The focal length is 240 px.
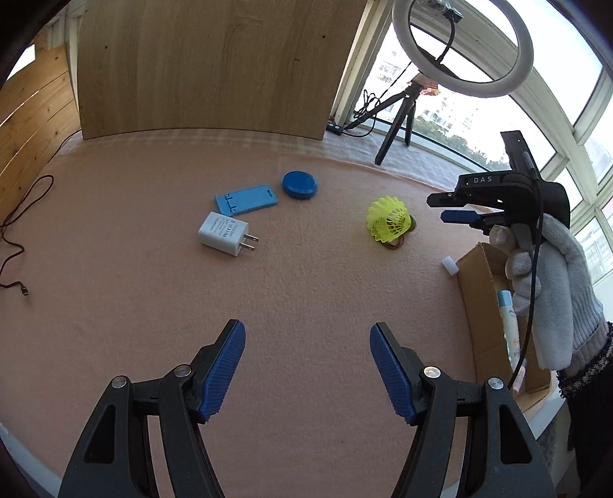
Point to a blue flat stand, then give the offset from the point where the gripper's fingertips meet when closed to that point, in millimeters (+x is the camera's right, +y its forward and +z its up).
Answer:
[247, 199], offset (-75, 155, 109)

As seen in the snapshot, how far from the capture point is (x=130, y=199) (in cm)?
24.8

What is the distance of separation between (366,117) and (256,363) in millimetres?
491

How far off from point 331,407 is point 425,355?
12.7 centimetres

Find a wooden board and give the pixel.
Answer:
[215,64]

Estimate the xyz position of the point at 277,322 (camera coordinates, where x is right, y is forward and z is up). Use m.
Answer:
(-0.028, 0.220, -0.062)

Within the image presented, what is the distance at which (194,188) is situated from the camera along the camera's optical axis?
282 millimetres

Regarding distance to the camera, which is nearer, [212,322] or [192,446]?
[192,446]

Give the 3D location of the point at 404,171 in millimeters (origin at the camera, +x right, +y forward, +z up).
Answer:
(203, 435, 180)

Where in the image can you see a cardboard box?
(478, 283)

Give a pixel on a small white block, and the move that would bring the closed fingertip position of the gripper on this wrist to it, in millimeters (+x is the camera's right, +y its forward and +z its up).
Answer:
[449,264], offset (217, 180, 25)

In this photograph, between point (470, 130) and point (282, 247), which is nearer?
point (282, 247)

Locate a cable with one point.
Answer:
(20, 210)

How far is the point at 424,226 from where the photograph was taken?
1.150 ft

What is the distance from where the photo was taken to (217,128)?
0.368m

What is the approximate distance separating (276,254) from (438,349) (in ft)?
0.749

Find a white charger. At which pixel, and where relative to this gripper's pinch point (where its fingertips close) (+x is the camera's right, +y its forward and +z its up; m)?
[224, 233], offset (-0.084, 0.100, 0.060)

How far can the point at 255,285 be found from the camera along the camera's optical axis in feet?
0.770

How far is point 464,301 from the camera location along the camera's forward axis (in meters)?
0.288

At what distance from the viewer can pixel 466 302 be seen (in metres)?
0.285

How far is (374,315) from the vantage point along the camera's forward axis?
0.248 metres

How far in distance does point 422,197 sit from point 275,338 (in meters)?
0.361
